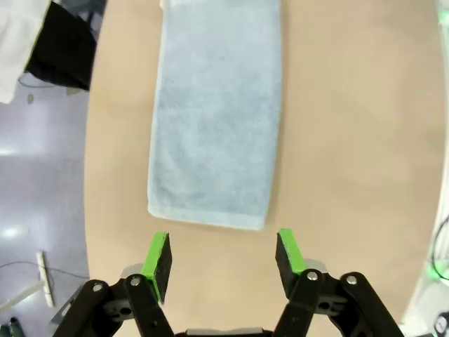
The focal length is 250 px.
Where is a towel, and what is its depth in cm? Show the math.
Location: (215, 126)
Endpoints: (154, 104), (279, 116)
Span in pixels = √((279 − 154)² + (116 − 104)²) = 126 px
Real span ≈ 17.8 cm
Depth = focal length × real span / span in pixels = 250 × 17.8 / 126 = 35.3 cm
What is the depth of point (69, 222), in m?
1.437
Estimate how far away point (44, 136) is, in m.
1.409
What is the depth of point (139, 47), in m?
0.351
